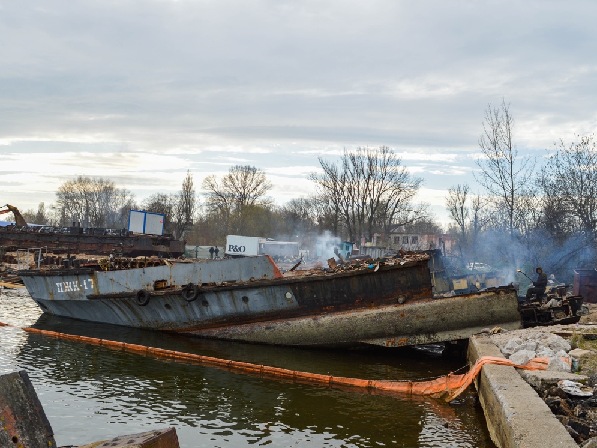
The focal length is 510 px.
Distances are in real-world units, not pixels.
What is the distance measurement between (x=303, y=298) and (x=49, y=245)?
83.0 feet

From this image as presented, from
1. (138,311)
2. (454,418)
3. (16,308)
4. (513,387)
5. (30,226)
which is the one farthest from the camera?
(30,226)

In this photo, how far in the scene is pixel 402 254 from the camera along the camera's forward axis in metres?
11.8

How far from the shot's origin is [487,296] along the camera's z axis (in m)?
10.5

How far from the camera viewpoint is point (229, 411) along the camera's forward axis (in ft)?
23.3

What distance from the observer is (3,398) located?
2408 millimetres

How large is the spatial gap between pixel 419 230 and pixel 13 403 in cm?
7735

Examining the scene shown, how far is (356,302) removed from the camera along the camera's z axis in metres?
11.1

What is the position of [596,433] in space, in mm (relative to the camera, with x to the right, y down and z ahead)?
(2753, 1937, 4603)

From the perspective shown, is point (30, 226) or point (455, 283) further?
point (30, 226)

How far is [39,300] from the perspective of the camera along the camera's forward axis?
15905 millimetres

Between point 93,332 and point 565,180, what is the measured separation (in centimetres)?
1935

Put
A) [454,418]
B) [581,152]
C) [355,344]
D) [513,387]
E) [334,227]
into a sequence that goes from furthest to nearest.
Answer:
[334,227], [581,152], [355,344], [454,418], [513,387]

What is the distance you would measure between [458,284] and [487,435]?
625 cm

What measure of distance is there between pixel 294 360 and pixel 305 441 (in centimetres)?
449

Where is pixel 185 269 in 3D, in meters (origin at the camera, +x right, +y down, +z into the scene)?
(-2.78, 1.14, 12.51)

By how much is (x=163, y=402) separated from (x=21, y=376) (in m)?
5.20

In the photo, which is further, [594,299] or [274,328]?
[594,299]

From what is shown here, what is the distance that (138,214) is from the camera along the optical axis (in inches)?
1184

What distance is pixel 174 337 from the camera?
12.9 metres

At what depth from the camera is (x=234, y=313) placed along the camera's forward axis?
1218cm

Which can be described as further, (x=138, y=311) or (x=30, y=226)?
(x=30, y=226)

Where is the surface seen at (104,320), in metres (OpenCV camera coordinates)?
(-5.50, 2.75, 14.43)
